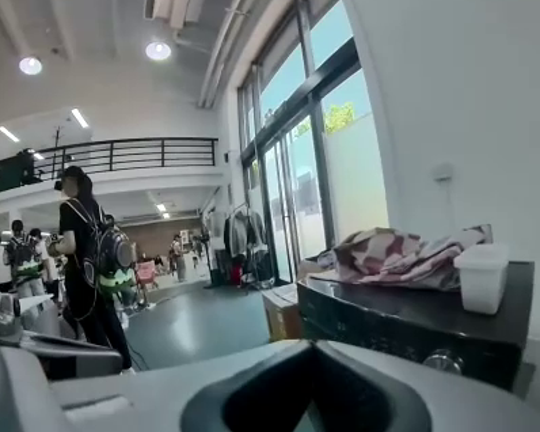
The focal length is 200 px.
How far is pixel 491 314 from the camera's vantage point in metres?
0.176

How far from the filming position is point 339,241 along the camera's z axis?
6.595ft

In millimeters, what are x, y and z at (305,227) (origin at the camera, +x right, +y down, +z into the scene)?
(448, 142, 2562)

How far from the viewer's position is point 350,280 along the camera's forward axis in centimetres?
52.8

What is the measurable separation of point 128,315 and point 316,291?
3422 millimetres

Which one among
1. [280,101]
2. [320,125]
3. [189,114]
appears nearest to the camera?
[320,125]

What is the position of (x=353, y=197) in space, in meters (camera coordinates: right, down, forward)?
(0.765, -0.183, 1.804)

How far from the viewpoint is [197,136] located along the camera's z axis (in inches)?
199.84

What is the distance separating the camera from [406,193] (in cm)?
102.1

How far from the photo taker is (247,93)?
437.4cm

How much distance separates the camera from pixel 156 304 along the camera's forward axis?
3.187 m

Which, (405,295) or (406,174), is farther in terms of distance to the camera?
(406,174)

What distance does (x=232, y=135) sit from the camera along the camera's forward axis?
14.849ft

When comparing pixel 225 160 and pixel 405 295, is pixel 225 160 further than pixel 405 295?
Yes

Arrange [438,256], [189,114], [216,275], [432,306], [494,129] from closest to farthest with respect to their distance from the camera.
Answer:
[432,306] → [438,256] → [494,129] → [216,275] → [189,114]

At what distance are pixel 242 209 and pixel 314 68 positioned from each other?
7.613ft

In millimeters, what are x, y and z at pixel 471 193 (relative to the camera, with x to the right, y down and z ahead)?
(933, -137, 689)

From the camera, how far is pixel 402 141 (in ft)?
3.347

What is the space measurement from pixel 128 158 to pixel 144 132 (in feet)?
2.308

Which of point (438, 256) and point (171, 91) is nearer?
point (438, 256)

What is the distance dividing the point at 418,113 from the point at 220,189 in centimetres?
472.9

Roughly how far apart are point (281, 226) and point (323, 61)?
88.59 inches

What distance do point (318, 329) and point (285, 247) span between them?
256.5 centimetres
